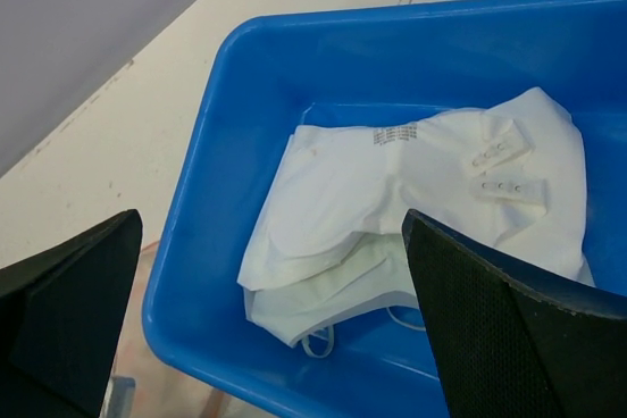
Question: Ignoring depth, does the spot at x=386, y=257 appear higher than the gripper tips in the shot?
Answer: no

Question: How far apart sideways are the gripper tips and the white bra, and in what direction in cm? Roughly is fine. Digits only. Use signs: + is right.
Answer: +10

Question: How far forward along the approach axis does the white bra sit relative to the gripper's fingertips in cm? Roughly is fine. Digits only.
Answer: 12

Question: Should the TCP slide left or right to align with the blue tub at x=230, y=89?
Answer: left

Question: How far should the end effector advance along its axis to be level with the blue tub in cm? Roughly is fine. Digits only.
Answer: 24

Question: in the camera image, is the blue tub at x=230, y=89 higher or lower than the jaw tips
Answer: higher

